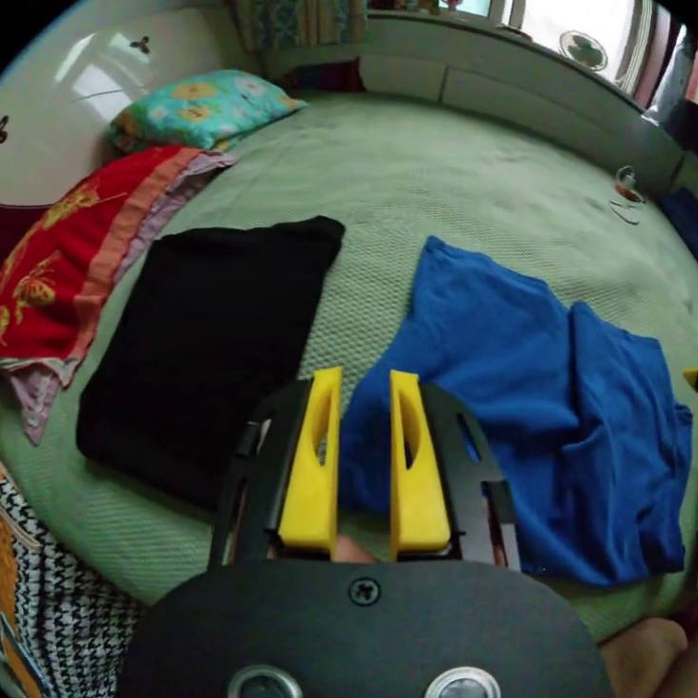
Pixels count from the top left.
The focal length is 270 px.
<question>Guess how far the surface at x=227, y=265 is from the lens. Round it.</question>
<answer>Approximately 29 centimetres.</answer>
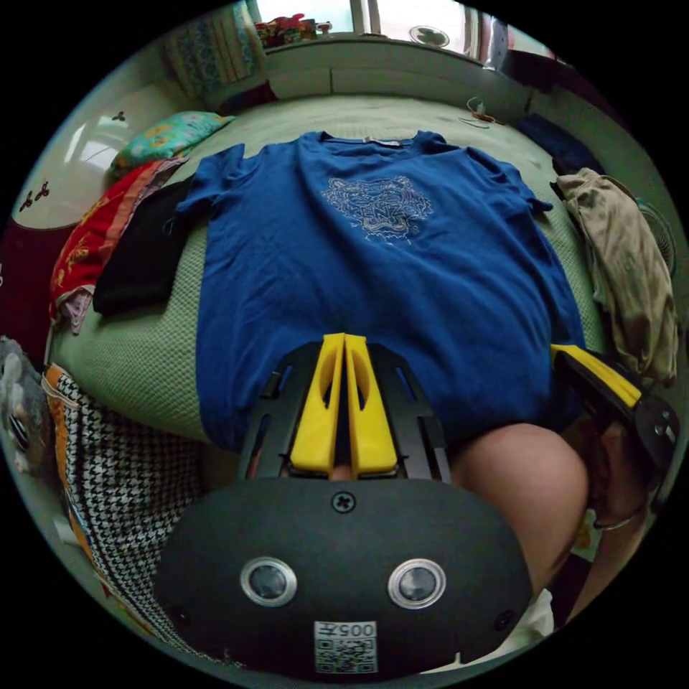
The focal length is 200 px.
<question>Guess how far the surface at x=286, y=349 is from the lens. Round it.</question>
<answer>Approximately 16 centimetres.</answer>
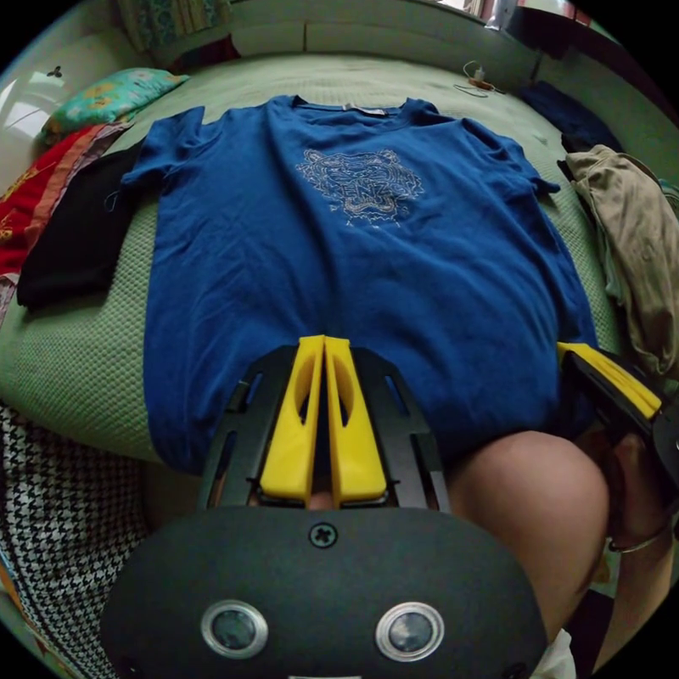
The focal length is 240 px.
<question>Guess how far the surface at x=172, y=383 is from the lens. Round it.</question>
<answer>Approximately 16 centimetres.</answer>
